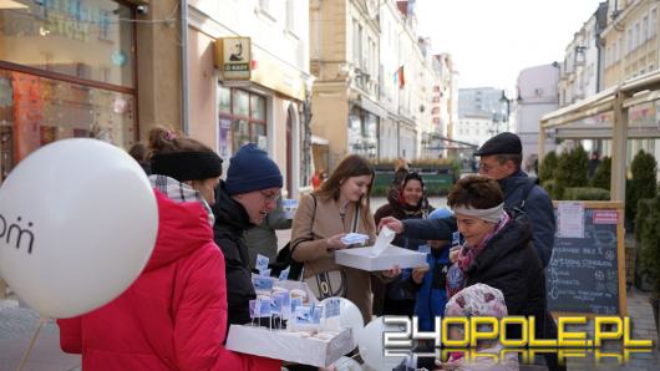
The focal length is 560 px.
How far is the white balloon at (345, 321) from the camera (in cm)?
302.6
